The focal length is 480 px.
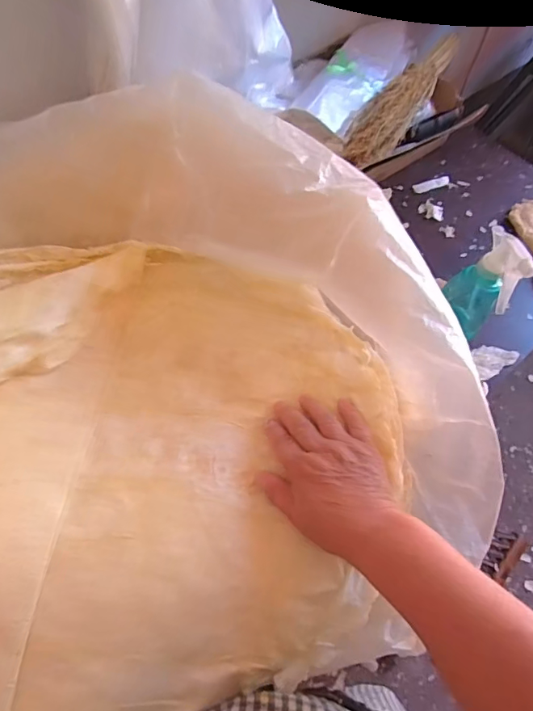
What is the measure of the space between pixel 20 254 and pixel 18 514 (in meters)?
0.287

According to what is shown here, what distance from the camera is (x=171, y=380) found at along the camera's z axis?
1.629ft

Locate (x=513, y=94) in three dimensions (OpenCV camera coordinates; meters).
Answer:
(0.731, -0.775, 1.424)

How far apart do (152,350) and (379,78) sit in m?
0.626

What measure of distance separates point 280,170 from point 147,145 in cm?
15.4

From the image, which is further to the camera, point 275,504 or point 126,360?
point 126,360

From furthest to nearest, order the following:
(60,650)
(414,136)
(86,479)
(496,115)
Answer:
(496,115) > (414,136) > (86,479) > (60,650)

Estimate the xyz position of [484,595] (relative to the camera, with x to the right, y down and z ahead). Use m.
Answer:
(0.139, 0.152, 0.305)

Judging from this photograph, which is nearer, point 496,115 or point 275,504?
point 275,504

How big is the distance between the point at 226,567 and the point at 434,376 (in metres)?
0.247

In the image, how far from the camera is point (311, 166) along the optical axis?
0.468 m

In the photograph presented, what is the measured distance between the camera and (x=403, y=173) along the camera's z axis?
83.9cm

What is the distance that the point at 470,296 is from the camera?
0.643 meters

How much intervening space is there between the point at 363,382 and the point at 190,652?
0.887ft

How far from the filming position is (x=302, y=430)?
1.414 ft

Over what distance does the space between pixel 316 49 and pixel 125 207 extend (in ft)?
1.882

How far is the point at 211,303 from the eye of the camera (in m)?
0.546

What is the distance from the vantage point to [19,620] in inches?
14.38

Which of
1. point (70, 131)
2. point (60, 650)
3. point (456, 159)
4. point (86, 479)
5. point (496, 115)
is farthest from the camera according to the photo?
point (496, 115)

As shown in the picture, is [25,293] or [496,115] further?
[496,115]

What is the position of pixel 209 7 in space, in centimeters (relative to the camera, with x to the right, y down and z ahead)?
(-6.4, -39.0, 53.9)

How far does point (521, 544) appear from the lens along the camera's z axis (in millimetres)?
1029

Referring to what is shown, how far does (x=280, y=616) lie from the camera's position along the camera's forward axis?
39.0 cm
